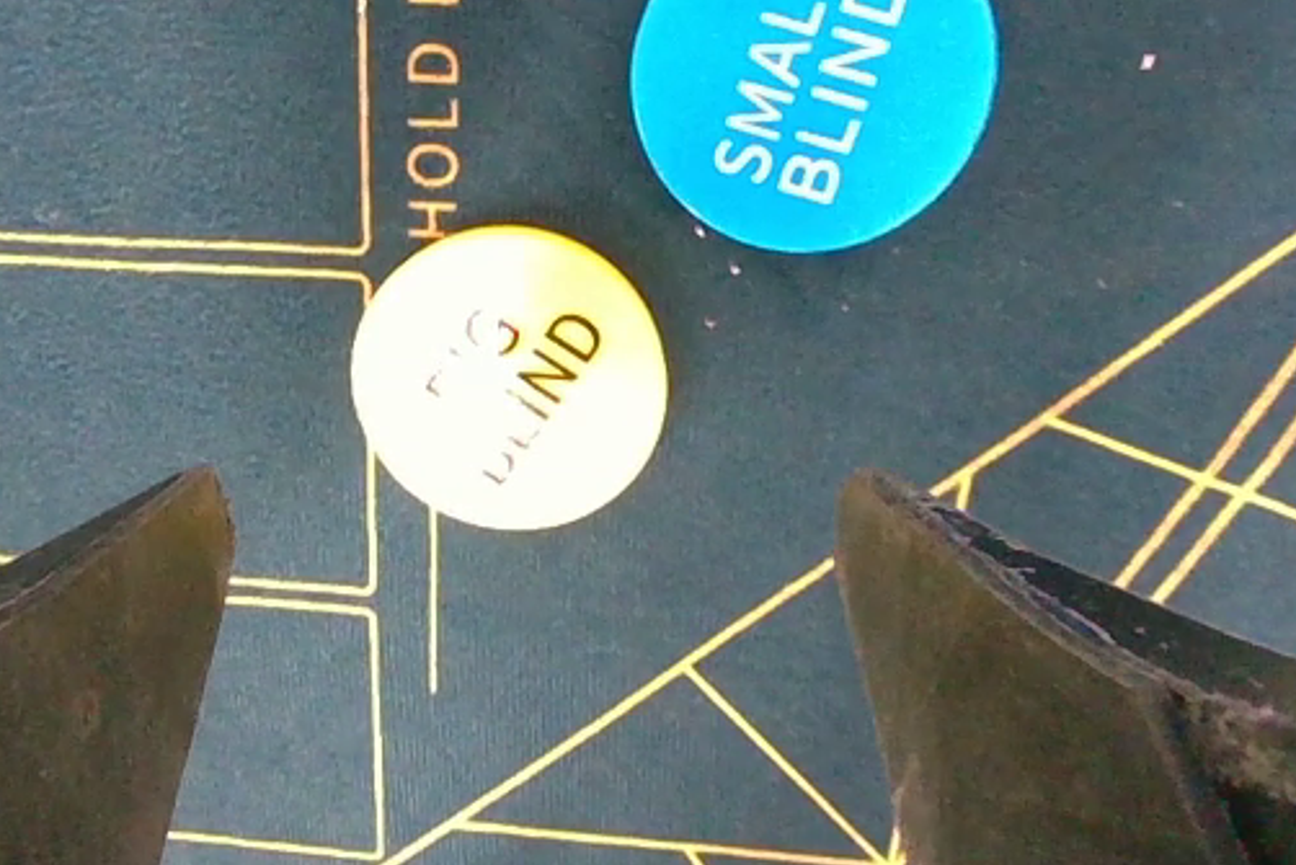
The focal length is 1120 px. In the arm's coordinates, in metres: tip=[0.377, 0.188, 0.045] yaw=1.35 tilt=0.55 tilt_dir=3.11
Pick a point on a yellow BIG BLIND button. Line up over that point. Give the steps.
Yellow BIG BLIND button: pixel (507, 375)
Where the gripper would land: (552, 408)
Error right in the picture ≈ -0.007 m
Error up in the picture ≈ 0.006 m
Picture right, in the arm's axes = (cos(yaw), sin(yaw)) = (cos(1.35), sin(1.35)) = (0.219, 0.976)
Picture up, in the arm's axes = (-sin(yaw), cos(yaw)) = (-0.976, 0.219)
Move = error right × picture right + error up × picture up = -0.007 × (0.219, 0.976) + 0.006 × (-0.976, 0.219) = (-0.007, -0.006) m
Target = tip + move = (0.377, 0.188) + (-0.007, -0.006) = (0.370, 0.182) m
Length of the move = √((-0.007)² + (-0.006)²) = 0.009 m
Already lined up (within 0.02 m)? 0.009 < 0.02, so yes
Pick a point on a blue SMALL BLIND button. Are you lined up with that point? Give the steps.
Blue SMALL BLIND button: pixel (817, 68)
Where the gripper would land: (552, 408)
Error right in the picture ≈ 0.037 m
Error up in the picture ≈ 0.053 m
Picture right, in the arm's axes = (cos(yaw), sin(yaw)) = (cos(1.35), sin(1.35)) = (0.219, 0.976)
Picture up, in the arm's axes = (-sin(yaw), cos(yaw)) = (-0.976, 0.219)
Move = error right × picture right + error up × picture up = 0.037 × (0.219, 0.976) + 0.053 × (-0.976, 0.219) = (-0.044, 0.048) m
Target = tip + move = (0.377, 0.188) + (-0.044, 0.048) = (0.333, 0.236) m
Length of the move = √((-0.044)² + 0.048²) = 0.065 m
Lined up (within 0.02 m)? 0.065 ≥ 0.02, so no
